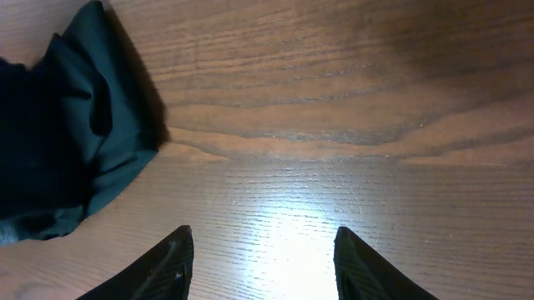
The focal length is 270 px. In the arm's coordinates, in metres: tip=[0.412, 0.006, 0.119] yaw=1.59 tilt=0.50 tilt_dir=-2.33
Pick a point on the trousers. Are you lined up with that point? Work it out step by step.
Trousers: at (57, 142)
Going straight down, the gripper lands at: (324, 179)
Gap right in the picture: about -0.280 m
Gap up in the picture: about 0.024 m
Picture right, in the arm's axes = (cos(yaw), sin(yaw)) = (cos(1.59), sin(1.59)) = (-0.019, 1.000)
Picture up, in the arm's axes = (-sin(yaw), cos(yaw)) = (-1.000, -0.019)
Move = gap right * picture right + gap up * picture up = -0.280 * (-0.019, 1.000) + 0.024 * (-1.000, -0.019) = (-0.019, -0.280) m
Goal = tip + move = (0.412, 0.006) + (-0.019, -0.280) = (0.393, -0.274) m
Length of the move = sqrt((-0.019)^2 + (-0.280)^2) = 0.281 m
Lined up (within 0.02 m)? 0.281 >= 0.02, so no
